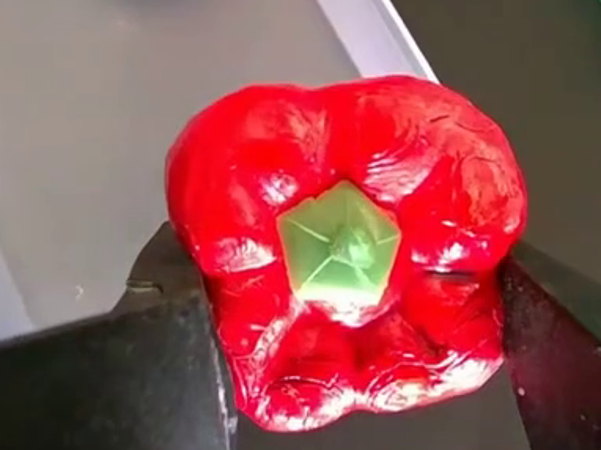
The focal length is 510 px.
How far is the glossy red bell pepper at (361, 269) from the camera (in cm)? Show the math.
Real size ≈ 6.5 cm
Endpoints: (323, 89), (391, 410)
Apparent size = √((391 - 323)² + (410 - 89)²) = 328 px
Depth = focal length × real size / apparent size = 510 × 6.5 / 328 = 10.1 cm
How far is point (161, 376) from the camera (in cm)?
6.8
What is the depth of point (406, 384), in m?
0.099
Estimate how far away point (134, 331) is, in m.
0.063
